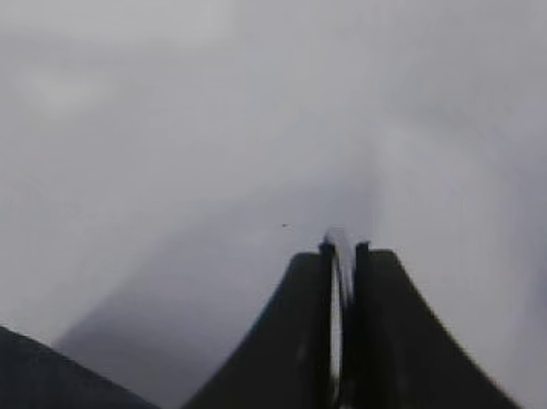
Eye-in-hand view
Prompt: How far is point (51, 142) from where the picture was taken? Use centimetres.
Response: around 27.3 cm

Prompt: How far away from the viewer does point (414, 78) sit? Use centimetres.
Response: around 26.1 cm

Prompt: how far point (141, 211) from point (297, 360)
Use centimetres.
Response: around 18.3 cm

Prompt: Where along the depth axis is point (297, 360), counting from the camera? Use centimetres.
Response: around 8.7 cm

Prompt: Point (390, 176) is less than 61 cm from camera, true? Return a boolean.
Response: true

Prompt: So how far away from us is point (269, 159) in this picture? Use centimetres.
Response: around 26.1 cm

